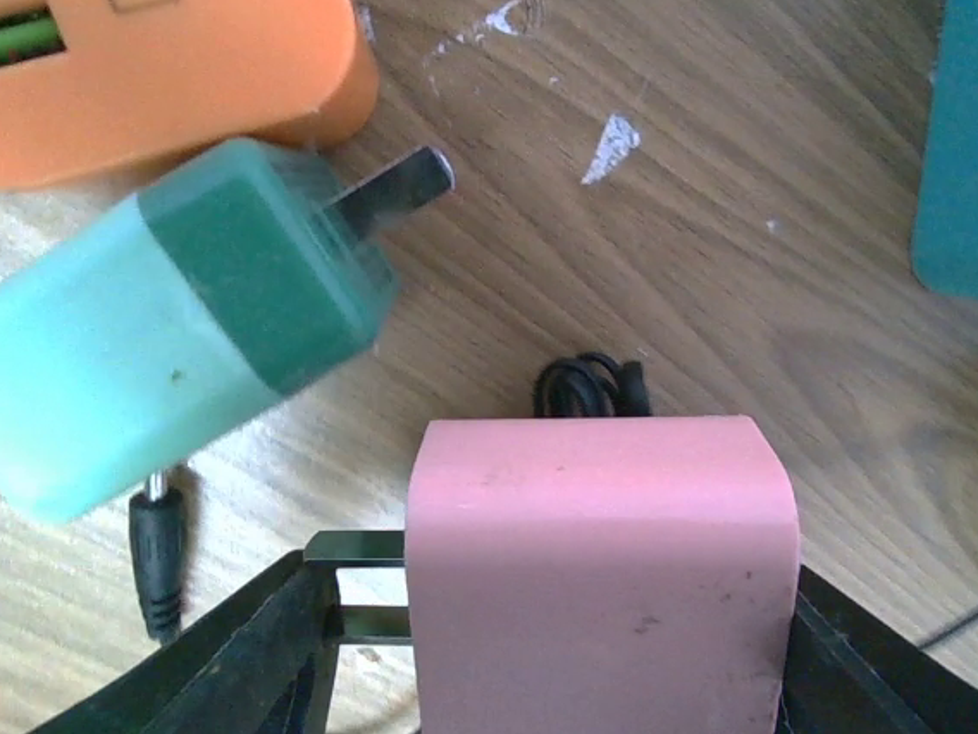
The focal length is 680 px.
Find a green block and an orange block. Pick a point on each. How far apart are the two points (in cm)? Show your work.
Green block: pixel (171, 335), depth ≈ 6.9 cm
Orange block: pixel (171, 42), depth ≈ 7.2 cm
Offset across the image ≈ 3.2 cm
Depth offset = 7.2 − 6.9 = 0.3 cm
Total distance = √(offset across the image² + depth offset²) = √(3.2² + 0.3²) = 3.2 cm
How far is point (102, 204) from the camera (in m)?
0.10
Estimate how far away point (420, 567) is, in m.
0.07
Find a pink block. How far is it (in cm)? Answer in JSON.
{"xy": [601, 559], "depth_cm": 7.2}
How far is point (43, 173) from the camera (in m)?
0.07
